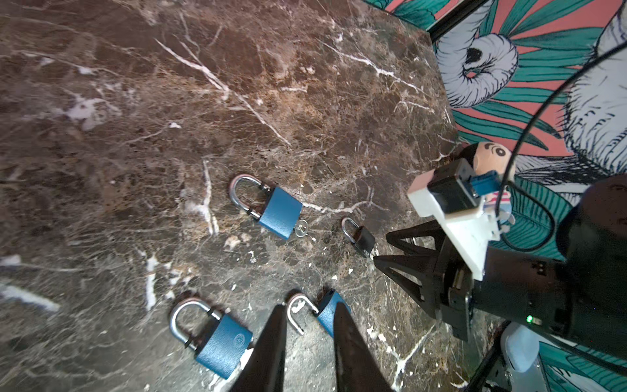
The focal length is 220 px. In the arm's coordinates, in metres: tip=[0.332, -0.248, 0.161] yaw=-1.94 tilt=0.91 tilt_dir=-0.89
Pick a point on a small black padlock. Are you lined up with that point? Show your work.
Small black padlock: pixel (362, 241)
Spot straight below the gripper: (222, 284)
Error right in the picture ≈ 0.179 m
Error up in the picture ≈ 0.042 m
Picture right, in the arm's axes = (cos(yaw), sin(yaw)) = (cos(-1.94), sin(-1.94)) = (-0.361, -0.933)
Picture up, in the arm's axes = (-sin(yaw), cos(yaw)) = (0.933, -0.361)
Move = error right · picture right + error up · picture up = 0.179 · (-0.361, -0.933) + 0.042 · (0.933, -0.361) = (-0.025, -0.182) m
Goal = tip + move = (0.332, -0.248) + (-0.025, -0.182) = (0.307, -0.430) m
Distance to move = √((-0.025)² + (-0.182)²) = 0.184 m
Lined up (within 0.02 m)? 0.184 ≥ 0.02, so no
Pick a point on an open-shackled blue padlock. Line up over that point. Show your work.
Open-shackled blue padlock: pixel (325, 311)
Spot straight below the gripper: (222, 284)
Error right in the picture ≈ 0.112 m
Error up in the picture ≈ -0.032 m
Picture right, in the arm's axes = (cos(yaw), sin(yaw)) = (cos(-1.94), sin(-1.94)) = (-0.361, -0.933)
Picture up, in the arm's axes = (-sin(yaw), cos(yaw)) = (0.933, -0.361)
Move = error right · picture right + error up · picture up = 0.112 · (-0.361, -0.933) + (-0.032) · (0.933, -0.361) = (-0.070, -0.093) m
Goal = tip + move = (0.332, -0.248) + (-0.070, -0.093) = (0.262, -0.341) m
Distance to move = √((-0.070)² + (-0.093)²) = 0.116 m
Lined up to begin with (within 0.02 m)? 0.116 ≥ 0.02, so no
